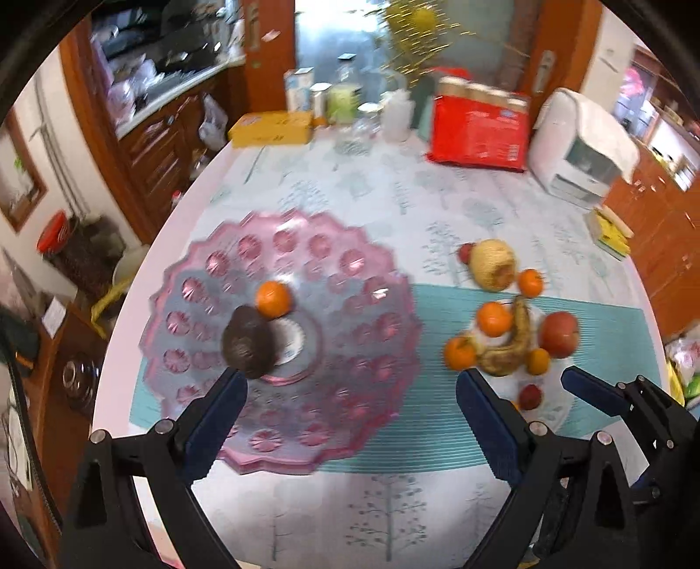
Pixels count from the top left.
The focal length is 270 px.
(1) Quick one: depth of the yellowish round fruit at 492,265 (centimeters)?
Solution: Roughly 29.8 cm
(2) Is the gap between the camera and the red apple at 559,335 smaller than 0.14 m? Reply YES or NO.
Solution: NO
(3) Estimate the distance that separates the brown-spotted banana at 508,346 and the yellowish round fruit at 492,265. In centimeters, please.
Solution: Roughly 10.1 cm
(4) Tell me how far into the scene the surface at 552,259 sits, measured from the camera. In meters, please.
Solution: Roughly 0.396 m
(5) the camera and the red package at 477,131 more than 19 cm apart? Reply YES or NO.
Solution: YES
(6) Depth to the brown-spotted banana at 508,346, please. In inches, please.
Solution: Roughly 10.6 in
